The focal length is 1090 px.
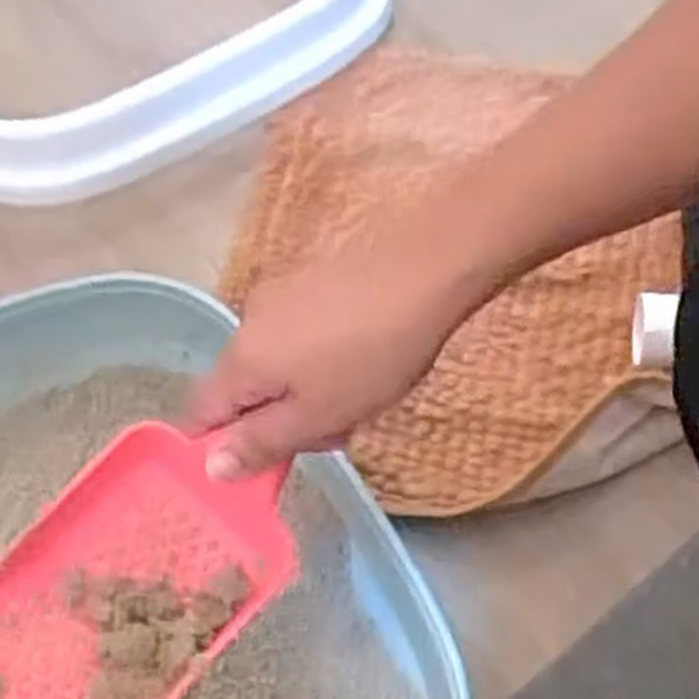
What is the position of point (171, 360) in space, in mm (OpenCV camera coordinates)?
(-111, 8, 691)

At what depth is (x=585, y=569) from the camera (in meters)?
0.64

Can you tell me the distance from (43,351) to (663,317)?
374mm

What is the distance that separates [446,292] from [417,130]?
17.86 inches

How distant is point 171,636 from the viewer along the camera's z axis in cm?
43.6

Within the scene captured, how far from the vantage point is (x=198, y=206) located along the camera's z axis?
2.612 ft

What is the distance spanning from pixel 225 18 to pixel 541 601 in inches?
21.07

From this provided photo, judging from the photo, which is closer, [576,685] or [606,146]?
[606,146]

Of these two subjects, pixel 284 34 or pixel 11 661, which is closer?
pixel 11 661

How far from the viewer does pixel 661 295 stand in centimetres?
65.2

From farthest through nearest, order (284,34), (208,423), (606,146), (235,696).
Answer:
1. (284,34)
2. (235,696)
3. (208,423)
4. (606,146)

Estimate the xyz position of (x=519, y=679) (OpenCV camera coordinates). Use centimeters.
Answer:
(9.7, 19.0, 60.7)

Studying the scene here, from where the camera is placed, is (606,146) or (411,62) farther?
(411,62)

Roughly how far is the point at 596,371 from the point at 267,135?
290 millimetres

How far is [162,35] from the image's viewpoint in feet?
2.91

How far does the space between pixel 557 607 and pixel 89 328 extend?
32.6 centimetres

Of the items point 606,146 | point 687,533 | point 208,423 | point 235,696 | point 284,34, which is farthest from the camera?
point 284,34

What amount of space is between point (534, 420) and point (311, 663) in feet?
0.68

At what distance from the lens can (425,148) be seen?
0.79 m

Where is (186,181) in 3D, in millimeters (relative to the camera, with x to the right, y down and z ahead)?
(-115, -117, 791)

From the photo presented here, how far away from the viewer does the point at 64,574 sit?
0.44 meters

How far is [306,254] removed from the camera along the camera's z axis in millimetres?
749

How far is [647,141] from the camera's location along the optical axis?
0.35 meters
